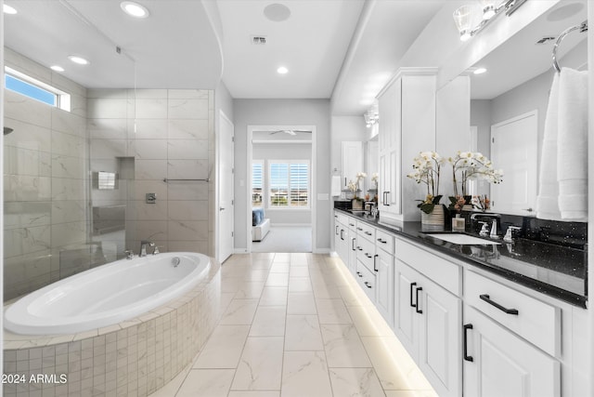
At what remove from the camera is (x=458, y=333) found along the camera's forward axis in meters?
1.13

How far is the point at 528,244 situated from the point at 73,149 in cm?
326

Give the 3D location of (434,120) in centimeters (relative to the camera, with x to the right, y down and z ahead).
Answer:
(122, -69, 243)

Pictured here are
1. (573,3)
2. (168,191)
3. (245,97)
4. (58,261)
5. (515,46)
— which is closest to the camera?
(573,3)

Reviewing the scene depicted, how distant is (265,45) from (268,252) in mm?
3307

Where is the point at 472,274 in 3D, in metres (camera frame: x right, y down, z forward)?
(0.68, 0.30, 1.07)

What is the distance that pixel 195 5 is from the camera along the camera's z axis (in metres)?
1.95

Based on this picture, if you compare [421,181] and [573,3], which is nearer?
[573,3]

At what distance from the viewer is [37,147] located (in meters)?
2.00

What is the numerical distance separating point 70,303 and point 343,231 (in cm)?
289

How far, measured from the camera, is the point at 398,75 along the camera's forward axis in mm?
2465

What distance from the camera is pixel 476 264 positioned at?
1.02 m

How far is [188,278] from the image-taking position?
204 cm

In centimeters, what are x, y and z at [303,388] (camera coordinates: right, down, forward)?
(3, 107, 156)

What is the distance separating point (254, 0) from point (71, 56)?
164 centimetres

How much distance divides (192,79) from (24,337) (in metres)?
2.96

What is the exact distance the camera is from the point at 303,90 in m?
4.58

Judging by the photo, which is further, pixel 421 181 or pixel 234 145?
pixel 234 145

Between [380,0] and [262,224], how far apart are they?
16.8 feet

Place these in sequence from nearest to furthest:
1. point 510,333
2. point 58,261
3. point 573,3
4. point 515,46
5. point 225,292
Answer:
point 510,333 < point 573,3 < point 515,46 < point 58,261 < point 225,292

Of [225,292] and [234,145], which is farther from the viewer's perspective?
[234,145]

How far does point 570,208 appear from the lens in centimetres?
71

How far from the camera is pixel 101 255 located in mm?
2613
